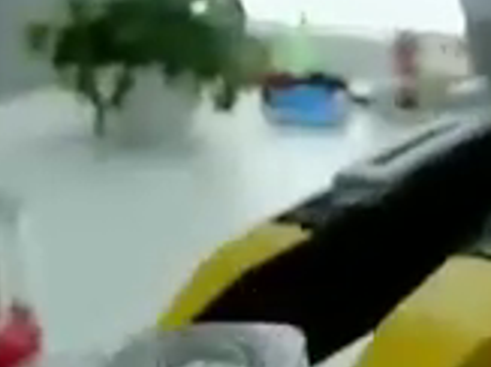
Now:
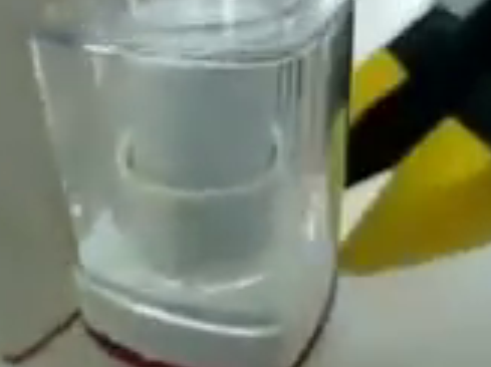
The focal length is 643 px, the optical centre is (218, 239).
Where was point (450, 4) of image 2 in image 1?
moved
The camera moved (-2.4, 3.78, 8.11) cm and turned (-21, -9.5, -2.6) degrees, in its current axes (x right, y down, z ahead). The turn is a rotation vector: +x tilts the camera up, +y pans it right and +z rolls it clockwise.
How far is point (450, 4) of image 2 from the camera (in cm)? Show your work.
In image 1: it moved, so can't triangulate
Depth by eye ≈ 16.7 cm
